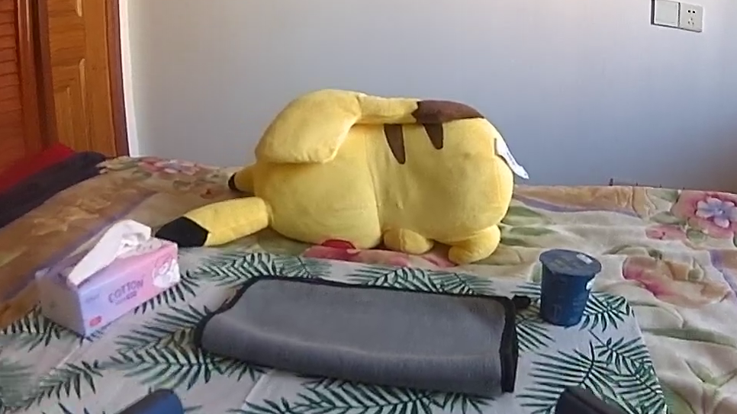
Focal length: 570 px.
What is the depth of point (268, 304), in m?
0.59
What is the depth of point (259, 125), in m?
1.92
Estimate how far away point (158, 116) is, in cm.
200.1
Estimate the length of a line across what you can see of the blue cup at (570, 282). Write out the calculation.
Actual size ≈ 8.1 cm
Edges: (570, 250), (570, 325)
Size in pixels = 325 - 250 = 75 px
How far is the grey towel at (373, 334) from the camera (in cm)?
53.9
